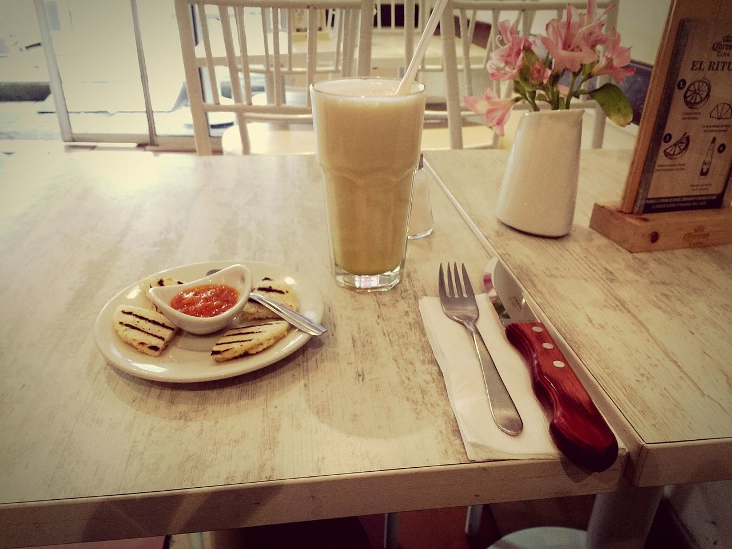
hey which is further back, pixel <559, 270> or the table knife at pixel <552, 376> pixel <559, 270>
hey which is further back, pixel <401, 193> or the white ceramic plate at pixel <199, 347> pixel <401, 193>
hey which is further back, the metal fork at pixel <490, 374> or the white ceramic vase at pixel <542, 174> the white ceramic vase
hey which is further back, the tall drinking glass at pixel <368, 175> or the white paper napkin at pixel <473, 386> the tall drinking glass
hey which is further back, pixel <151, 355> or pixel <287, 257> pixel <287, 257>
